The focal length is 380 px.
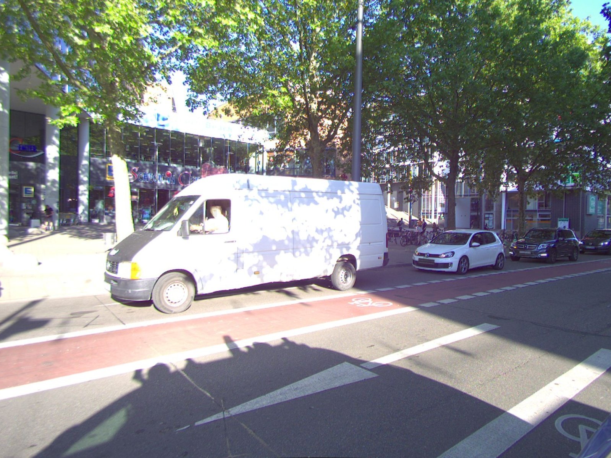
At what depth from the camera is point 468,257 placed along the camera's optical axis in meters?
12.4

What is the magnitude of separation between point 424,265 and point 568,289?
171 inches

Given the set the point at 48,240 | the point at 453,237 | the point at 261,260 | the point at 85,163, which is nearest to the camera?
the point at 261,260

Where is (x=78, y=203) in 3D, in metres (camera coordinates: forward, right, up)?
(34.77, -20.33, 2.18)

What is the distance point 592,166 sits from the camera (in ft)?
110

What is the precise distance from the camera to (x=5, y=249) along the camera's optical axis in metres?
15.3

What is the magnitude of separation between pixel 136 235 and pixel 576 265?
16070 millimetres

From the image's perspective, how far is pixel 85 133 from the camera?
114 ft

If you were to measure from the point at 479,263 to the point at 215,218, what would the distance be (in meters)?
9.40

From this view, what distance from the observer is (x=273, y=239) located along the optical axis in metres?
7.74

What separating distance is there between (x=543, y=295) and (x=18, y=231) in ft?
95.9

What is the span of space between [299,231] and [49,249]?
45.1 feet

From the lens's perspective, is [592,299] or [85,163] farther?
[85,163]

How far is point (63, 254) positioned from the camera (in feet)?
48.9

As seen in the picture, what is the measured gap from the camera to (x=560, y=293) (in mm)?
8466

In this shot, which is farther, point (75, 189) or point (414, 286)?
point (75, 189)

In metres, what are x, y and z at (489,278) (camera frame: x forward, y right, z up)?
(10.89, 5.38, -1.38)

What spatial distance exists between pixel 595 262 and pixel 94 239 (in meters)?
25.7

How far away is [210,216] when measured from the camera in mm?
7837

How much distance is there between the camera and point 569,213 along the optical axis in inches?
2032

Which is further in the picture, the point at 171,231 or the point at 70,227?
the point at 70,227

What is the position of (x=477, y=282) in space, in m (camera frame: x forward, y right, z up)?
(10.09, 4.66, -1.38)

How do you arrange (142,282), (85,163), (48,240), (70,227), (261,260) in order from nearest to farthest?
1. (142,282)
2. (261,260)
3. (48,240)
4. (70,227)
5. (85,163)
